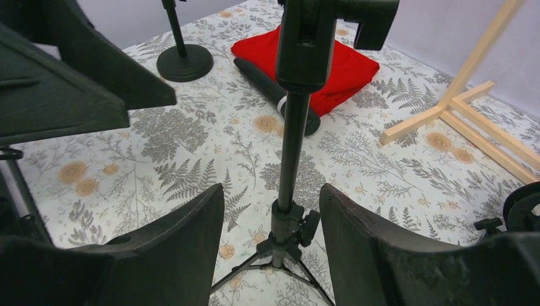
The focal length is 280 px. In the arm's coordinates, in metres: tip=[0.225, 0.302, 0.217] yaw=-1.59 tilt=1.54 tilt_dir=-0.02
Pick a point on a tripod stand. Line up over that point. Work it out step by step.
Tripod stand: at (310, 15)
Where the gripper would land: (273, 286)
Gap right in the picture ~ 0.014 m
Gap up in the picture ~ 0.010 m
Picture right, in the arm's axes = (cos(yaw), sin(yaw)) = (cos(-1.59), sin(-1.59)) = (-0.019, -1.000)
Picture up, in the arm's axes = (-sin(yaw), cos(yaw)) = (1.000, -0.019)
Move = gap right * picture right + gap up * picture up = 0.014 * (-0.019, -1.000) + 0.010 * (1.000, -0.019) = (0.010, -0.014) m
Target = tip + move = (0.225, 0.302) + (0.010, -0.014) = (0.235, 0.288) m
Distance to move = sqrt(0.010**2 + (-0.014)**2) = 0.017 m
Lined up to begin with (within 0.02 m)? 0.017 < 0.02, so yes
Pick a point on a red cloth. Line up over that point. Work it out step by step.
Red cloth: at (353, 71)
Where the gripper would land: (273, 286)
Gap right in the picture ~ 0.152 m
Gap up in the picture ~ 0.367 m
Picture right, in the arm's axes = (cos(yaw), sin(yaw)) = (cos(-1.59), sin(-1.59)) = (-0.019, -1.000)
Picture up, in the arm's axes = (-sin(yaw), cos(yaw)) = (1.000, -0.019)
Move = gap right * picture right + gap up * picture up = 0.152 * (-0.019, -1.000) + 0.367 * (1.000, -0.019) = (0.364, -0.159) m
Target = tip + move = (0.225, 0.302) + (0.364, -0.159) = (0.589, 0.143) m
Distance to move = sqrt(0.364**2 + (-0.159)**2) = 0.397 m
Lined up to begin with (within 0.02 m)? 0.397 >= 0.02, so no
